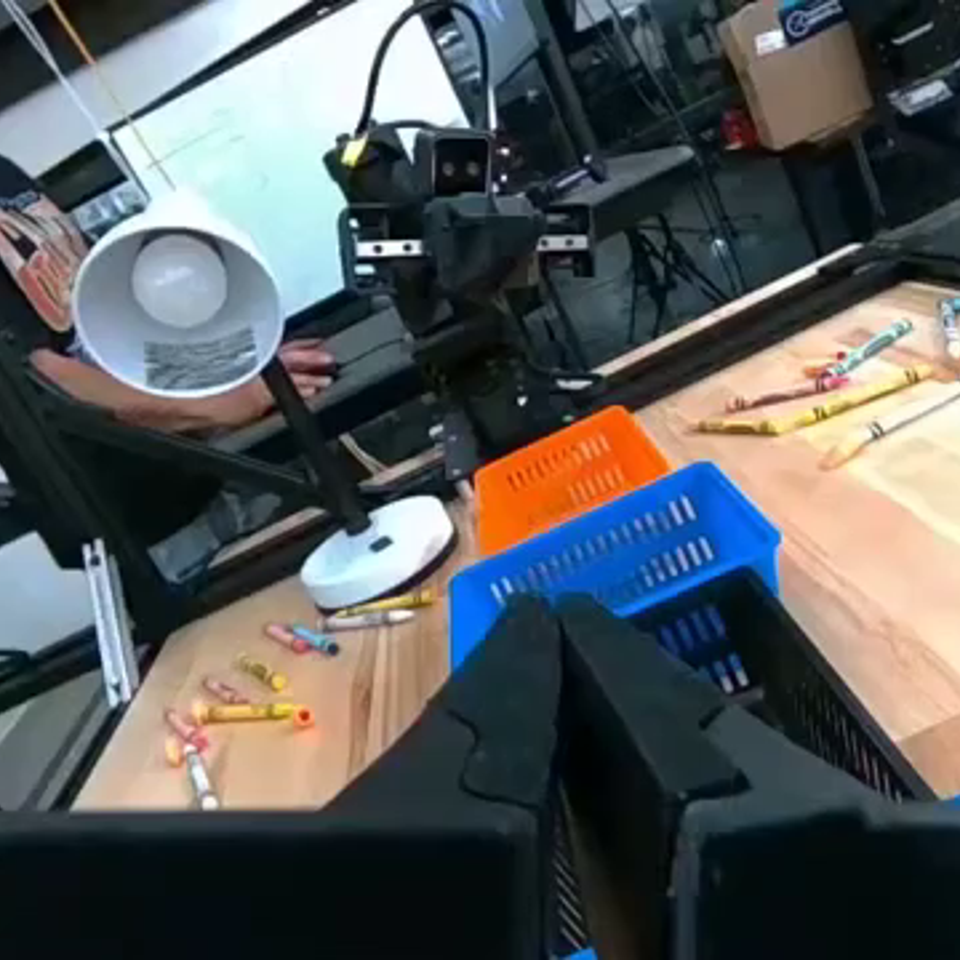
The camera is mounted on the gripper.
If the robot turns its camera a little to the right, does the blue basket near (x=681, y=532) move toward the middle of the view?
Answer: Yes
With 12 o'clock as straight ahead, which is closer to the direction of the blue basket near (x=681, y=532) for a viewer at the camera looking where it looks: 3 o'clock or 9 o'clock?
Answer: 3 o'clock
